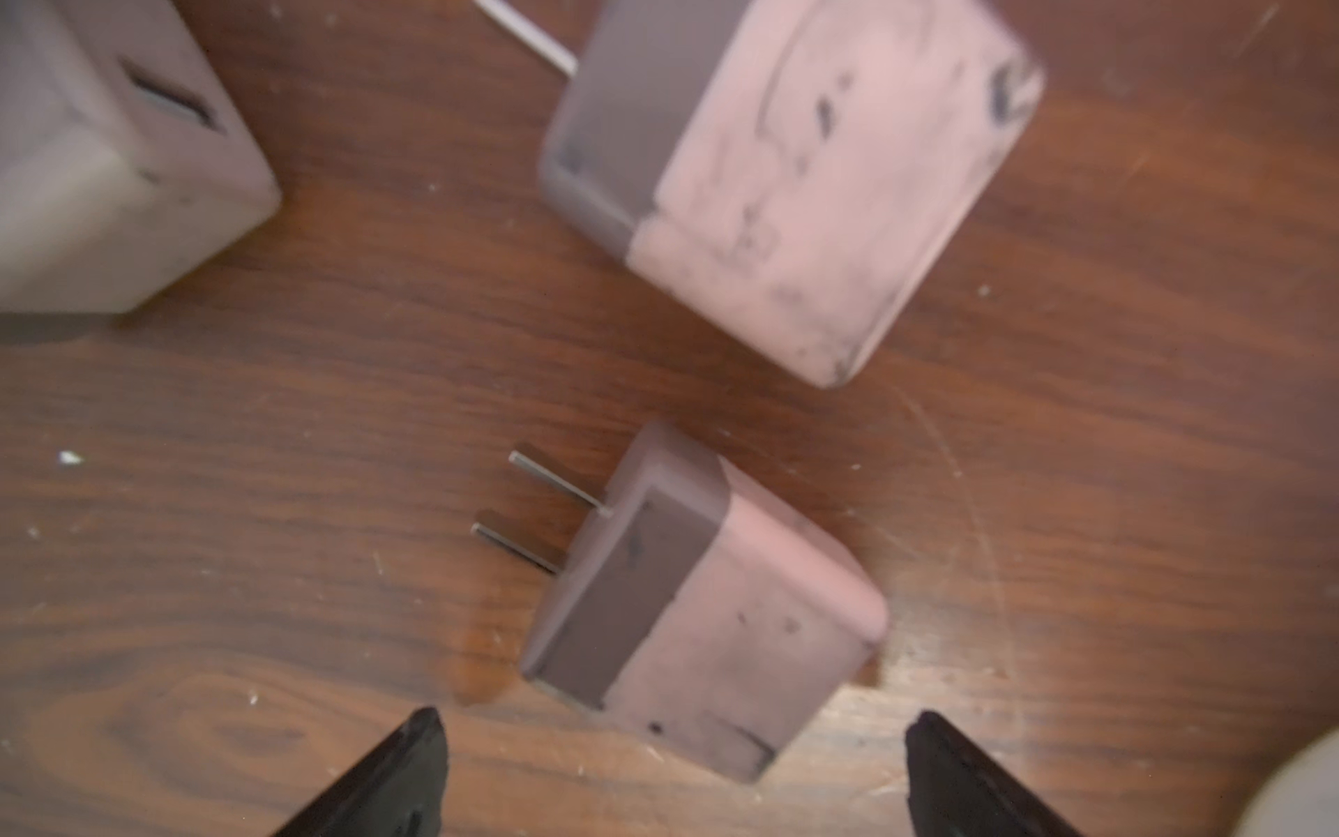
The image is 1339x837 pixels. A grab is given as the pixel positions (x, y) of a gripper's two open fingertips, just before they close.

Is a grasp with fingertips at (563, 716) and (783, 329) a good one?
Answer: Yes

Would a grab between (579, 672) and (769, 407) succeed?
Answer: Yes

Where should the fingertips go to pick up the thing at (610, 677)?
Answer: [[575, 731], [810, 329]]

